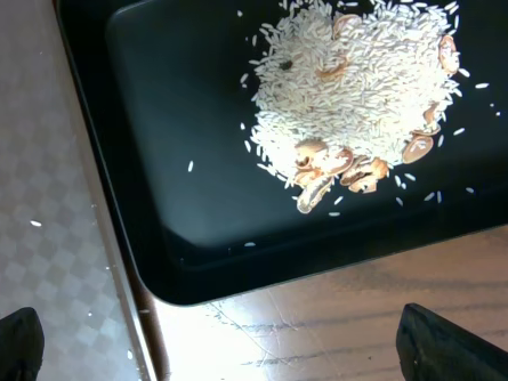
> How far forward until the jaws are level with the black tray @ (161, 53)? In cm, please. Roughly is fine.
17 centimetres
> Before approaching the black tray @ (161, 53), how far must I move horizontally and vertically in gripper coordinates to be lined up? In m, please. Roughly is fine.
left by 0.03 metres, then up by 0.06 metres
